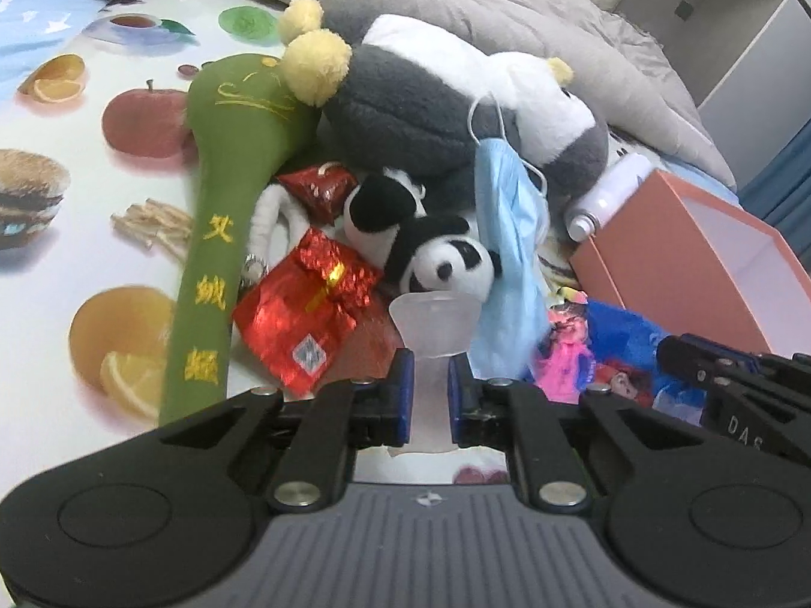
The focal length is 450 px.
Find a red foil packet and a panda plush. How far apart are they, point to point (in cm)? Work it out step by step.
Red foil packet: pixel (297, 319), depth ≈ 22.1 cm
Panda plush: pixel (420, 251), depth ≈ 24.9 cm
Gap in the image plane ≈ 7.1 cm
Depth gap = 24.9 - 22.1 = 2.8 cm
Straight-line distance = sqrt(gap in the image plane^2 + depth gap^2) = sqrt(7.1^2 + 2.8^2) = 7.6 cm
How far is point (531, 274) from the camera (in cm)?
28.1
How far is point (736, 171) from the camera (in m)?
2.010
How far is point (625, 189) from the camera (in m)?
0.440
